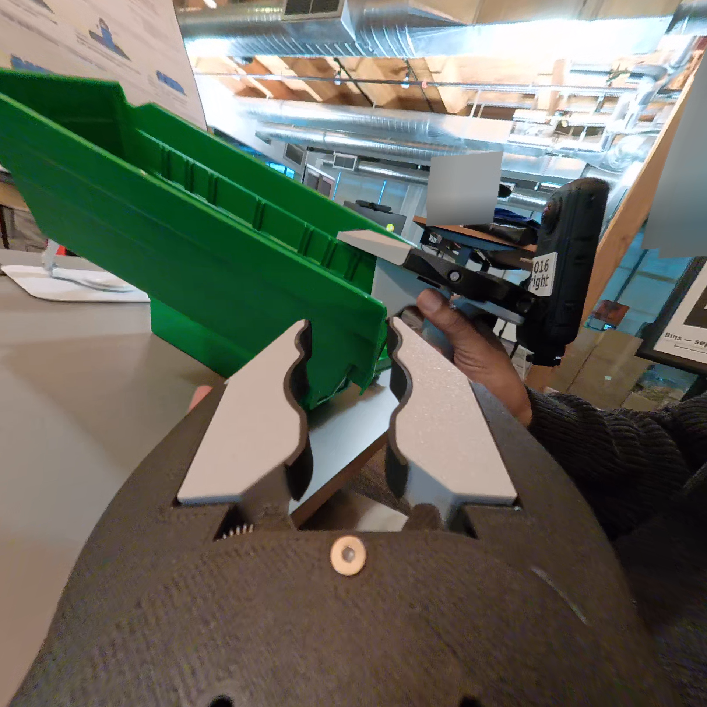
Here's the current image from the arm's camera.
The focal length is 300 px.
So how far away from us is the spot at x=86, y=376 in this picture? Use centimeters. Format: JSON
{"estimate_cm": 29.4}

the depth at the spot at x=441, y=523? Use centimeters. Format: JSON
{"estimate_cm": 6.0}

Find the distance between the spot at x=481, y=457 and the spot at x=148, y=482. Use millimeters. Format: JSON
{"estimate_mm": 76}

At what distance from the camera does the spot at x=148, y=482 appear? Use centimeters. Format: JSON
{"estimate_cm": 6.5}

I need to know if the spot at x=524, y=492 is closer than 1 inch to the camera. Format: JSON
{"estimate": false}

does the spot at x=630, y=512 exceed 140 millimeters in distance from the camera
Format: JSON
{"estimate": true}

